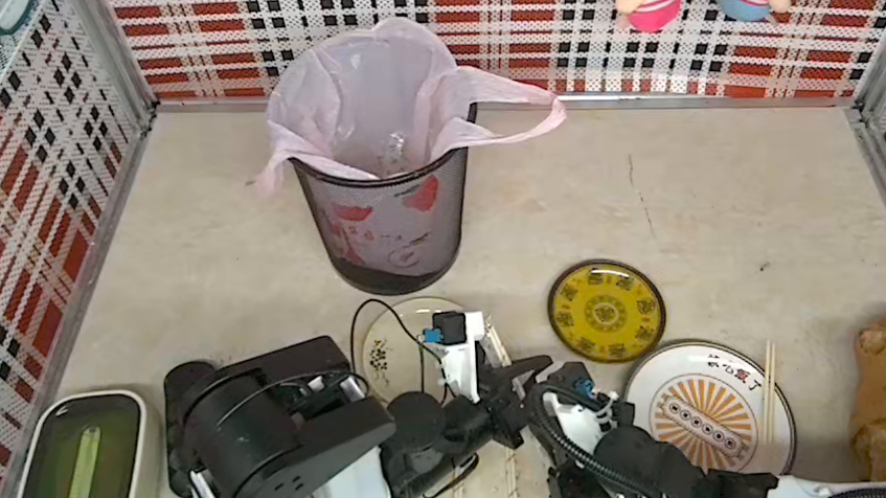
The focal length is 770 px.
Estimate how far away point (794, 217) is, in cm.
109.8
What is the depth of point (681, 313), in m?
0.999
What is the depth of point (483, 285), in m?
1.032
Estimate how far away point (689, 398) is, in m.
0.916
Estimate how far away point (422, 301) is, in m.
1.002
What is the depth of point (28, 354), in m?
0.973
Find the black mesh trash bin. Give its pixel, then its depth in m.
(386, 234), 0.891 m
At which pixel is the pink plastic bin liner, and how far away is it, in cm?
(390, 98), 98.7 cm
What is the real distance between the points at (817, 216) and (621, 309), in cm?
33.3
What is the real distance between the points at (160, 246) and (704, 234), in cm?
76.5
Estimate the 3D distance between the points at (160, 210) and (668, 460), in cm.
81.7
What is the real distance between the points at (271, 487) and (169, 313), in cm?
58.5
